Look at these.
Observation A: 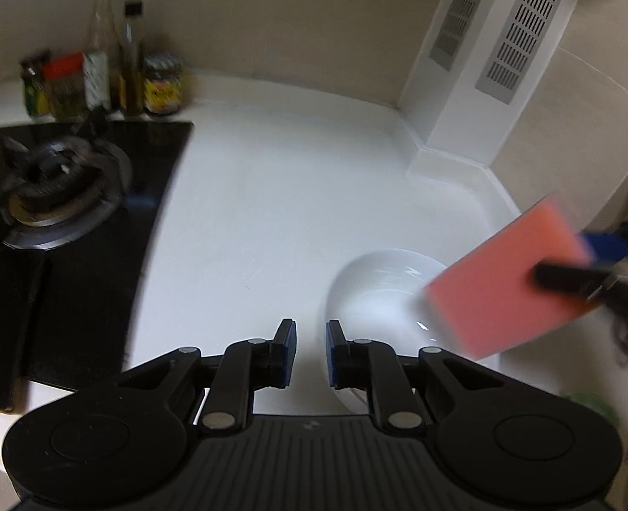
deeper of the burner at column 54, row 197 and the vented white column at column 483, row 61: the vented white column
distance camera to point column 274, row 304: 30.8 cm
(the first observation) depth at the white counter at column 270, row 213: 38.0 cm
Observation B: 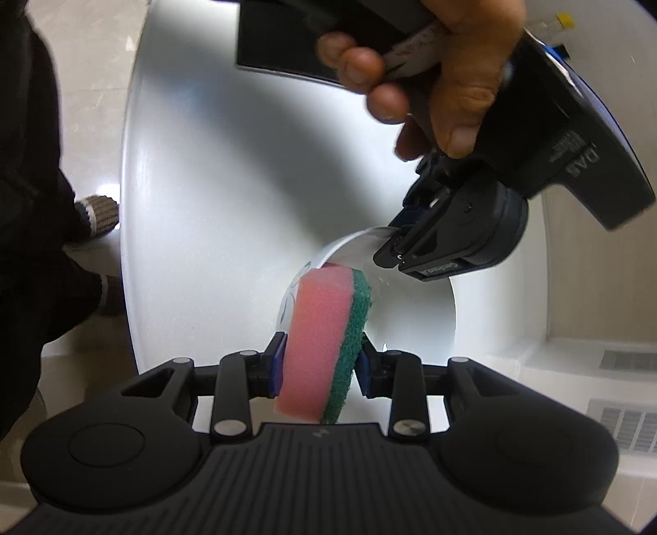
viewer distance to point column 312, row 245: 24.1 cm
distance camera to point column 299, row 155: 23.7 cm
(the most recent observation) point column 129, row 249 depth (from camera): 18.0 cm
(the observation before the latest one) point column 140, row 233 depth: 30.5 cm
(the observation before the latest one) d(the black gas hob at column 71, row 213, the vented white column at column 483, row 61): 55.3 cm
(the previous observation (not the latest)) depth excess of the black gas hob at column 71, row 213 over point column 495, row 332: 5.9 cm
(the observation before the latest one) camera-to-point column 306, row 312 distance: 31.4 cm
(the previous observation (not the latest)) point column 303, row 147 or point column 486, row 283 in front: point column 486, row 283
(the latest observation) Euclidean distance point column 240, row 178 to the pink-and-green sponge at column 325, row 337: 14.9 cm
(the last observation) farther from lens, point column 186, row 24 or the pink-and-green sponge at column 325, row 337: point column 186, row 24
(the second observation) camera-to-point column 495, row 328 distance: 37.5 cm
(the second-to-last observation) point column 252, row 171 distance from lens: 41.6 cm
